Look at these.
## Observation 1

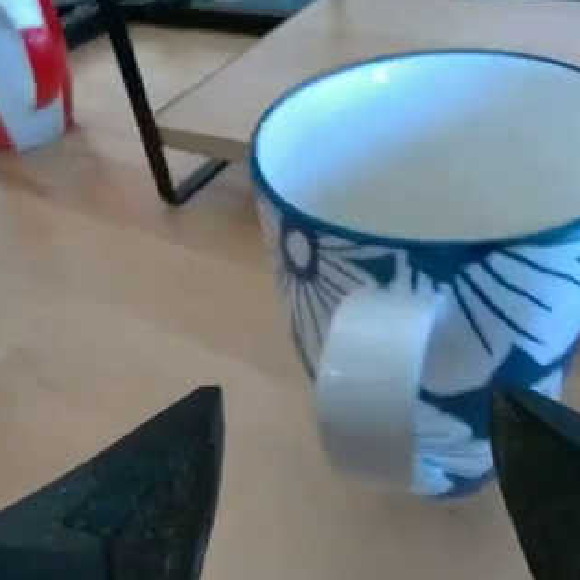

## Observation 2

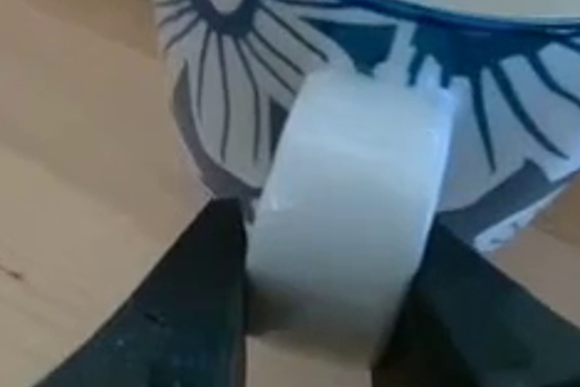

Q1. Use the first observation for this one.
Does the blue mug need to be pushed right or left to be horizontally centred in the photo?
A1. left

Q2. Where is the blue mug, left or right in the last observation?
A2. right

